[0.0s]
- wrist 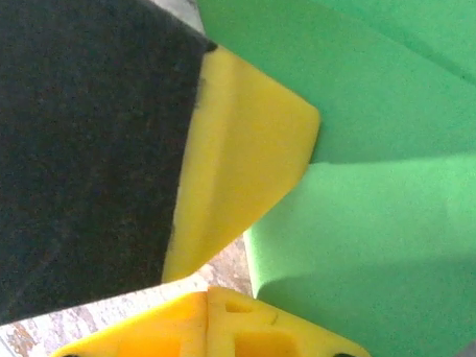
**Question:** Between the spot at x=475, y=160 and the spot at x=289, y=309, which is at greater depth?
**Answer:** Probably the spot at x=289, y=309.

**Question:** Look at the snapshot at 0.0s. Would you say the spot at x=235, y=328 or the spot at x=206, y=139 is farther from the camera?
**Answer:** Looks like the spot at x=235, y=328.

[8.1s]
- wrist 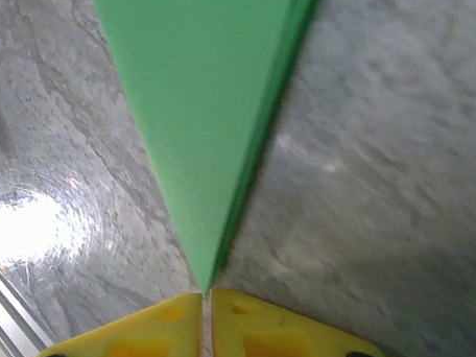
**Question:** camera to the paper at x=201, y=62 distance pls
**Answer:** Depth: 3.1 inches.

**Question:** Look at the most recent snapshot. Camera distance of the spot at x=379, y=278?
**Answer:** The camera is 2.8 inches from the spot at x=379, y=278.

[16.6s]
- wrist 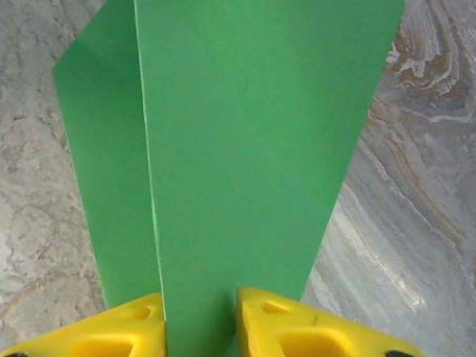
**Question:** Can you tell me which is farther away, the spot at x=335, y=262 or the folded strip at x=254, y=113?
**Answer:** The spot at x=335, y=262 is the more distant one.

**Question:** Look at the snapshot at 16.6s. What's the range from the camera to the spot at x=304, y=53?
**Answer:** About 4.6 inches from the camera.

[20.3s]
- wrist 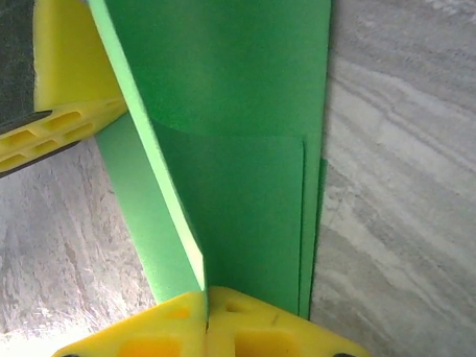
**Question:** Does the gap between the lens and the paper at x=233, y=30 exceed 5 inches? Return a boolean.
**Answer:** False

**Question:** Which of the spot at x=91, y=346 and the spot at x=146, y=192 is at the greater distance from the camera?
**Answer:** The spot at x=146, y=192.

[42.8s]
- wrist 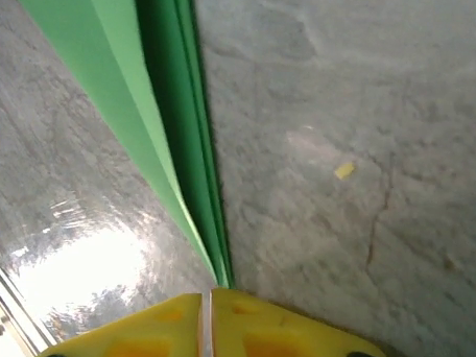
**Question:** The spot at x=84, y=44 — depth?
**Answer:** Estimated at 4.1 inches.

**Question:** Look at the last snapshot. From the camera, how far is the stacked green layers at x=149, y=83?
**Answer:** About 3.5 inches from the camera.

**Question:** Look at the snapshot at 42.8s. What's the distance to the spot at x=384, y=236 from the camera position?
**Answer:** 2.6 inches from the camera.

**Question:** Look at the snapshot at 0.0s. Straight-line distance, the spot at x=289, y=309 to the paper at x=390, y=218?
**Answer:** approx 1.3 inches

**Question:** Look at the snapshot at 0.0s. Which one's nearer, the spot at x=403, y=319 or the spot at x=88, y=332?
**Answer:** The spot at x=403, y=319 is nearer the lens.

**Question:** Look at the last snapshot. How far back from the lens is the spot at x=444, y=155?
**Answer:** Somewhere near 2.2 inches.

